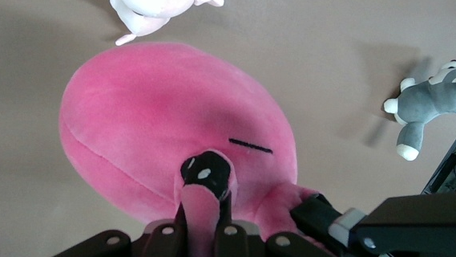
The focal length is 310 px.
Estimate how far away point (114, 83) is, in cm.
18.8
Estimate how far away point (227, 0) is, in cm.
55.4
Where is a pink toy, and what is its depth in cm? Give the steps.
Location: (147, 106)
Edges: (125, 211), (257, 82)
Size in the image = √((257 - 125)² + (211 - 82)²) = 185 px
Actual size ≈ 11.2 cm
Distance = focal length × actual size / size in the image = 310 × 11.2 / 185 = 18.8 cm
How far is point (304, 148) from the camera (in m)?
0.758
